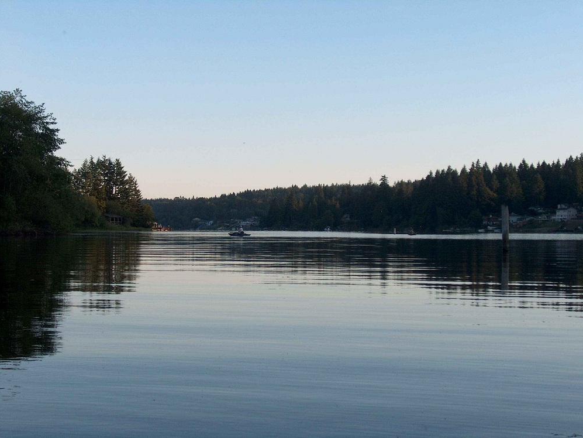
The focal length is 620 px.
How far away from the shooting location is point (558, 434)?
7.12 metres

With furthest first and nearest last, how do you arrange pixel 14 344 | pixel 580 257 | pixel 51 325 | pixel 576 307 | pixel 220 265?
1. pixel 580 257
2. pixel 220 265
3. pixel 576 307
4. pixel 51 325
5. pixel 14 344

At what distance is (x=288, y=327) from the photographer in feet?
47.2

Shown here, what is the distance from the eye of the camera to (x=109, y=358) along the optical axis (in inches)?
425

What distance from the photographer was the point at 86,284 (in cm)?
2303

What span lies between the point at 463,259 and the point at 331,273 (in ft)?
51.8

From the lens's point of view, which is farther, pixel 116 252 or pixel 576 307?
pixel 116 252

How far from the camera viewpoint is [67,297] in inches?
742

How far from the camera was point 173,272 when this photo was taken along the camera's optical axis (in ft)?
98.1

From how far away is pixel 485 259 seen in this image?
142 ft

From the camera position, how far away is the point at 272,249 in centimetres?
6066

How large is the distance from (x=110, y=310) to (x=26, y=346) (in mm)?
5306

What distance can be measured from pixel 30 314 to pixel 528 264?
1164 inches

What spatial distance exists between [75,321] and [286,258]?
29076 millimetres

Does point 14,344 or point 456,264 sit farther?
point 456,264

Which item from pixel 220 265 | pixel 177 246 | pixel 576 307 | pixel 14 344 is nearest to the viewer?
pixel 14 344

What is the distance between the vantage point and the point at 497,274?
29895 millimetres

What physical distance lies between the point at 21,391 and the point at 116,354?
265 centimetres

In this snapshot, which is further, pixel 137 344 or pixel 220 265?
pixel 220 265

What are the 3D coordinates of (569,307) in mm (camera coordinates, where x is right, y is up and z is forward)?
(8063, -2555, 18019)

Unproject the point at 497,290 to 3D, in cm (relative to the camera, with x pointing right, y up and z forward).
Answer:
(757, -261, 2282)

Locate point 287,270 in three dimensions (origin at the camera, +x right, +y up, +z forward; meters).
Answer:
(-0.18, -2.62, 31.39)

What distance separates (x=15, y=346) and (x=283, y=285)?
13547 mm
